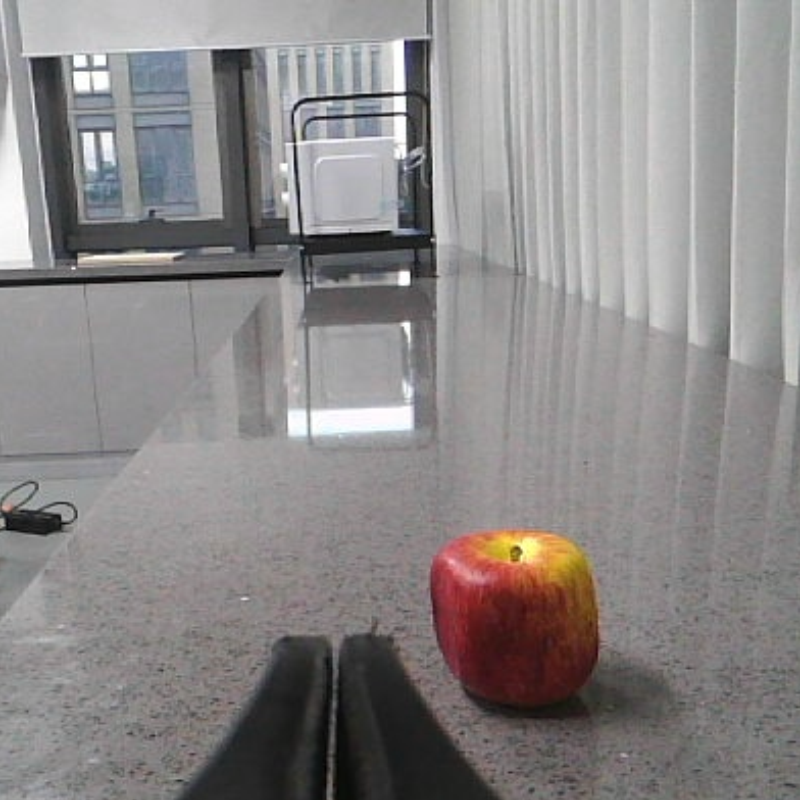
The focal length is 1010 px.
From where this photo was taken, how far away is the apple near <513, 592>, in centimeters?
Close to 39.5 centimeters.
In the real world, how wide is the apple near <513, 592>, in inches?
My estimate is 2.6 inches.
